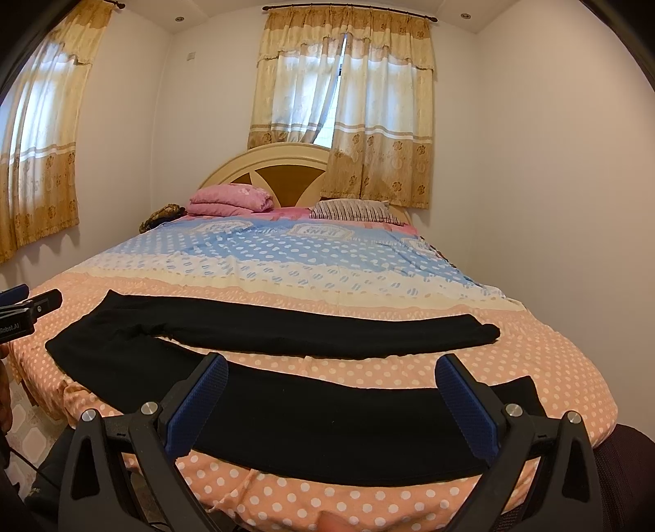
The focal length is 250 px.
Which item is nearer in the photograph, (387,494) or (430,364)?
(387,494)

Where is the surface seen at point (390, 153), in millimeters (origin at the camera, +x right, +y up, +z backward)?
(464, 986, -1715)

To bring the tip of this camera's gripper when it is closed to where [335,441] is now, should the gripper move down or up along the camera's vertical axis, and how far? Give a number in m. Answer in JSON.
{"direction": "down", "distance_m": 0.126}

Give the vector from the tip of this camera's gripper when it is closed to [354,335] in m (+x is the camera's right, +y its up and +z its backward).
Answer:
(0.038, -0.050, -0.270)

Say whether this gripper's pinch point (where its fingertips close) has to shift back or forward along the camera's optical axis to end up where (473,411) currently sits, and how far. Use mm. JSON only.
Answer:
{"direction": "back", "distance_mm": 58}

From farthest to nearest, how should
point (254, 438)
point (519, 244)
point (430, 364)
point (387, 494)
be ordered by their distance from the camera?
point (519, 244) → point (430, 364) → point (254, 438) → point (387, 494)

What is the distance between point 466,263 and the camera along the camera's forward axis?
6.604 feet

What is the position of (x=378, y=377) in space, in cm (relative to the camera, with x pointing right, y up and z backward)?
(6.3, -12.4, -30.6)

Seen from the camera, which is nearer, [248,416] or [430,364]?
[248,416]

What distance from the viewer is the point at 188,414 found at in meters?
0.068

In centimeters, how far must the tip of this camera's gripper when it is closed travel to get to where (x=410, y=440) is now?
17.5

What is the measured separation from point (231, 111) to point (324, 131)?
2.772 feet

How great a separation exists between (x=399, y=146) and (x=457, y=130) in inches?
22.48

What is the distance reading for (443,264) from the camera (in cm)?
90.7

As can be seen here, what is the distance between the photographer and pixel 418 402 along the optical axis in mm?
257

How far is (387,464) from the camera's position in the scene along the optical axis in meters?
0.195

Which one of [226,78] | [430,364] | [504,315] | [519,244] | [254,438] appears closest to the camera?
[254,438]

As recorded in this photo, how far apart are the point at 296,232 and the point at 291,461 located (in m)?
1.038

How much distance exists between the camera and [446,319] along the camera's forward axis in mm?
446

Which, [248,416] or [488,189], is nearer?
[248,416]

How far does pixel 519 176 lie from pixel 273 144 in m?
1.803

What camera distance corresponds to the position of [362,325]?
1.439ft

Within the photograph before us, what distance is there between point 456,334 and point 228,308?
0.414m

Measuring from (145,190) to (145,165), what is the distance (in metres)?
0.248

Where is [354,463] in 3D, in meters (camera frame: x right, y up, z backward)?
(0.024, -0.176, -0.198)

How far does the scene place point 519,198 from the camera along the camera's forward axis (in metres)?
1.207

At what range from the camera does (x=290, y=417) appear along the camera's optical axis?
0.799 feet
